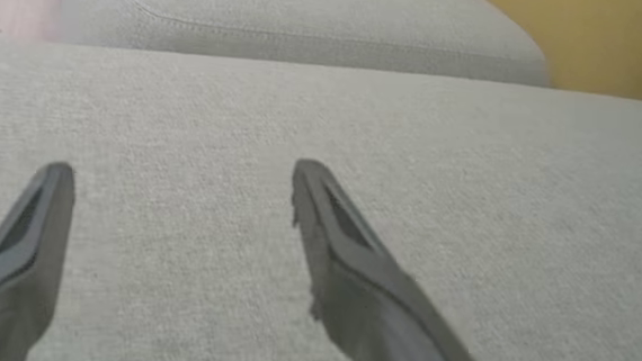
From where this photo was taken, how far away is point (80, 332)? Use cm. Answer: 16.1
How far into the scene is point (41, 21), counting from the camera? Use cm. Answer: 106.5
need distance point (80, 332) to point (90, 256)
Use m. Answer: 0.031
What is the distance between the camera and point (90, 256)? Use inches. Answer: 7.2
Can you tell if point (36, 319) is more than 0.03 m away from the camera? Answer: yes
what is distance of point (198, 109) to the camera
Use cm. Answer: 28.9
